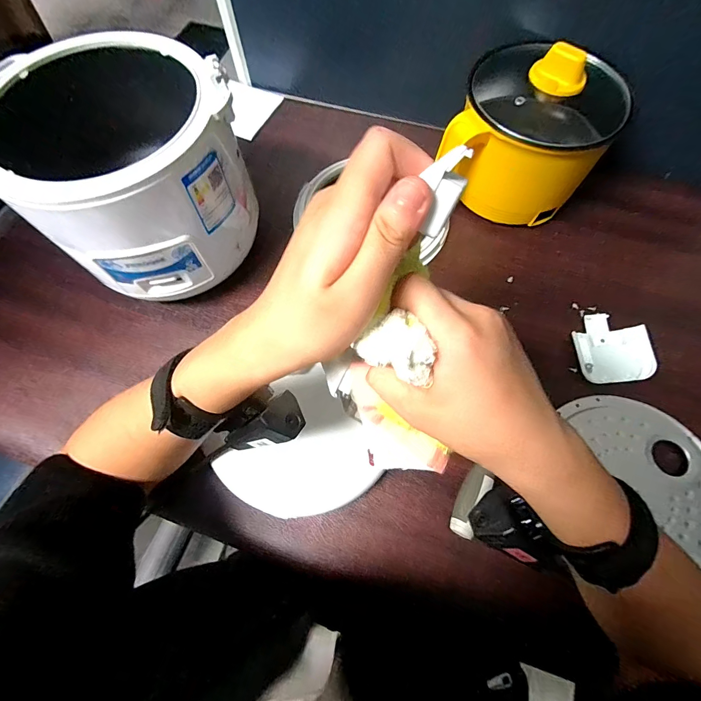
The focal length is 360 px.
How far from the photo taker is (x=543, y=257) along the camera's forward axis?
45.0 cm

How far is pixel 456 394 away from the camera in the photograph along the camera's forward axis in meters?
0.182

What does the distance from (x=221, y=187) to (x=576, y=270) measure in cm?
42.0

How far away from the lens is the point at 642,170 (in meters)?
0.517

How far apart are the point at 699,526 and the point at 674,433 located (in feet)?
0.277

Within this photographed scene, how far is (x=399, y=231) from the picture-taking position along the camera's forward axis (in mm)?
152

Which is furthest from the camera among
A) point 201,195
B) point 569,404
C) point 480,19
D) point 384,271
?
point 480,19

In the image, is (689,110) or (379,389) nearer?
(379,389)

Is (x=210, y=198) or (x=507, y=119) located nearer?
(x=210, y=198)

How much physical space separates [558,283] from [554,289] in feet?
0.040

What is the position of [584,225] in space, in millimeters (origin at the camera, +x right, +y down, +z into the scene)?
(306, -163, 464)

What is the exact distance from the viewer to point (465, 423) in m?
0.185

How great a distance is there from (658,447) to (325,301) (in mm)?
391

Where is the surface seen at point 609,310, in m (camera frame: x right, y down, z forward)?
(0.303, -0.047, 0.415)

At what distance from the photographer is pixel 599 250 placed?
450 mm

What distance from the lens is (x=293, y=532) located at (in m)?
0.341

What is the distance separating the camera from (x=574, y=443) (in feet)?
0.655

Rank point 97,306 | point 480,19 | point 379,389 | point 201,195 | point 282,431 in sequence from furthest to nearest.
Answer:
point 480,19
point 97,306
point 201,195
point 282,431
point 379,389

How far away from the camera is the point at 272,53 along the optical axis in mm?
561

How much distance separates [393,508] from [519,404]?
20.8 cm

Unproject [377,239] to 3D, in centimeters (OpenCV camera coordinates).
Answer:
(1.2, -4.8, 15.4)

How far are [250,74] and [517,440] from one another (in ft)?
2.213

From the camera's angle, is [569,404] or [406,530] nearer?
[406,530]
